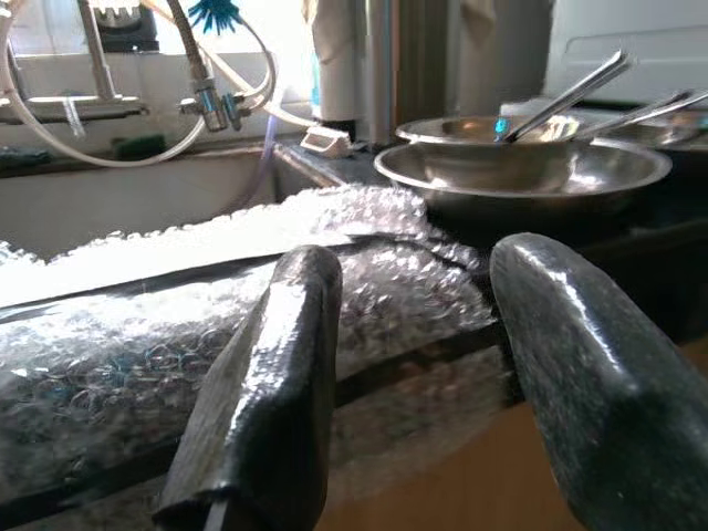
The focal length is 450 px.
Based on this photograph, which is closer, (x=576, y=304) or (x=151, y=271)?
(x=576, y=304)

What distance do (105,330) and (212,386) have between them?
0.425ft

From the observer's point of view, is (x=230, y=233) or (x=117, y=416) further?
(x=230, y=233)

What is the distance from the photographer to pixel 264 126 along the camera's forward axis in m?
0.654

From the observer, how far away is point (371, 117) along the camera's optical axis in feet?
1.638

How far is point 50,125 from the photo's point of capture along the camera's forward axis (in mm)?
545

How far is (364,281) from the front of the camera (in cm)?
19.7

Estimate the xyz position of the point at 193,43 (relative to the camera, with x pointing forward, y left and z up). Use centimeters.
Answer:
(44.3, 16.2, 21.5)

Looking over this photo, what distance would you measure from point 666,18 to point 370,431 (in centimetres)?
56.6

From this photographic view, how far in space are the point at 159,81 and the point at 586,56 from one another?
1.869 feet

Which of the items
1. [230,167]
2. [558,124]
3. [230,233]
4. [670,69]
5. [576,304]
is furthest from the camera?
[230,167]

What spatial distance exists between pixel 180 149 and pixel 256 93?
162 millimetres

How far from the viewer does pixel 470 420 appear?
21.9 cm

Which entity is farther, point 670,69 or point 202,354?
point 670,69

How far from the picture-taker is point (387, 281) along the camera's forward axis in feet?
0.649

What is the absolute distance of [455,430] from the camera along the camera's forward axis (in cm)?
21.8

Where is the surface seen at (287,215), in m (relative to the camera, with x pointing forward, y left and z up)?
(0.242, 0.037, 0.023)

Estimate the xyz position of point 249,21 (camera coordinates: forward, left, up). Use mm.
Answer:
(473, 112, 253)

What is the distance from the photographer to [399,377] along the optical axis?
0.195 meters

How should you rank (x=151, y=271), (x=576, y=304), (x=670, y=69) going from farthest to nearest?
(x=670, y=69) > (x=151, y=271) > (x=576, y=304)

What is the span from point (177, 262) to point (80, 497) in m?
0.095

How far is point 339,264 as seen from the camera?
3.72 inches

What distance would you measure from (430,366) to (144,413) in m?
0.117
